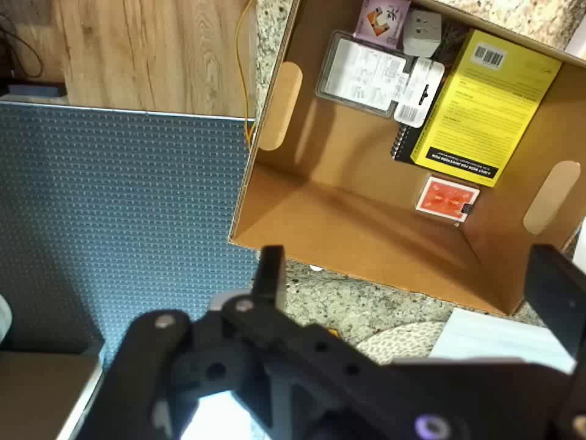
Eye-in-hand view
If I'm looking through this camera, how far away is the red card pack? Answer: Its depth is about 30.3 inches.
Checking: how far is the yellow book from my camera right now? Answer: It's roughly 26.3 inches from the lens.
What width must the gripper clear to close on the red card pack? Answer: I'd put it at 2.5 inches.
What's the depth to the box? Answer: Estimated at 24.9 inches.
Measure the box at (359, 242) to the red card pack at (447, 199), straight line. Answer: Somewhere around 8.8 inches.
